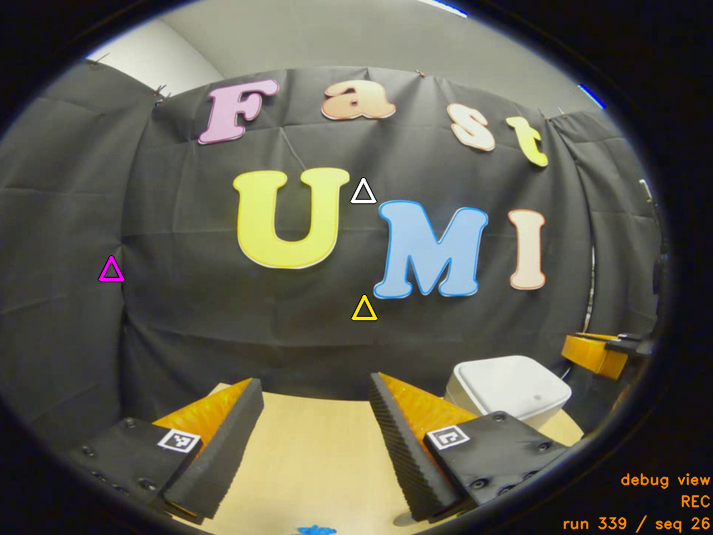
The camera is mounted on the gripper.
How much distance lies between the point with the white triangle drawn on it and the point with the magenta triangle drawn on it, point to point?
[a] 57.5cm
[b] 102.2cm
b

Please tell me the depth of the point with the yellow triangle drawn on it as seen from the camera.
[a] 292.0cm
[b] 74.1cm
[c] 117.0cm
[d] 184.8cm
b

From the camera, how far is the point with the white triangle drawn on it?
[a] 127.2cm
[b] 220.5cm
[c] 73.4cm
c

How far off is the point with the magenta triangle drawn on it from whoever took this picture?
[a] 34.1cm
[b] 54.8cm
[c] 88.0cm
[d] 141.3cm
b

